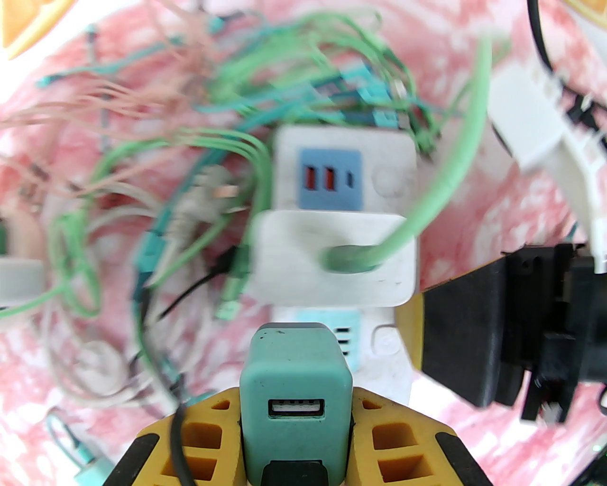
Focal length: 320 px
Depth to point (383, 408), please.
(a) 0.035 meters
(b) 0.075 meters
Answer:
b
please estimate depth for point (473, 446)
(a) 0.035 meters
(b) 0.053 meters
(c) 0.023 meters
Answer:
b
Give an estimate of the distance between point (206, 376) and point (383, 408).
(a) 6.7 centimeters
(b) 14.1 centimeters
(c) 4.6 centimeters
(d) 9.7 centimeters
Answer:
b
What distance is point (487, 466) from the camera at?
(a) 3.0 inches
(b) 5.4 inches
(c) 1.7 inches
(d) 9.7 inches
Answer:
c
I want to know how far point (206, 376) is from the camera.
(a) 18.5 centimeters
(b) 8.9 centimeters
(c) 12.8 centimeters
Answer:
a
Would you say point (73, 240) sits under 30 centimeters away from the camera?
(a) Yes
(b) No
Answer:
a
